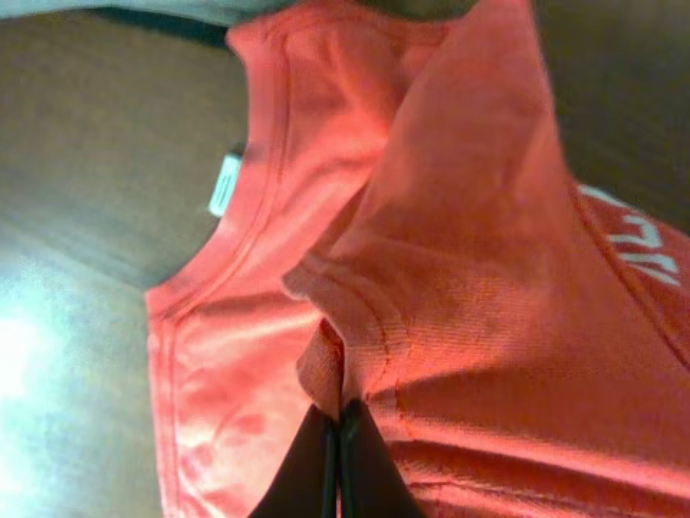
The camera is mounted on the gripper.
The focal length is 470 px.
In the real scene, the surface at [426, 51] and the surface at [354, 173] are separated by 3in, point to point.
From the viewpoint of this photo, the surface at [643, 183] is 10in away.
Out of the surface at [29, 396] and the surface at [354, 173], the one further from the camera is the surface at [29, 396].
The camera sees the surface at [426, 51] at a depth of 9in.
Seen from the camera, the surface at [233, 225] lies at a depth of 11in.
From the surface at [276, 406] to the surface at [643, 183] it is 10in.
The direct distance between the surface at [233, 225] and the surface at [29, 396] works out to 7in.
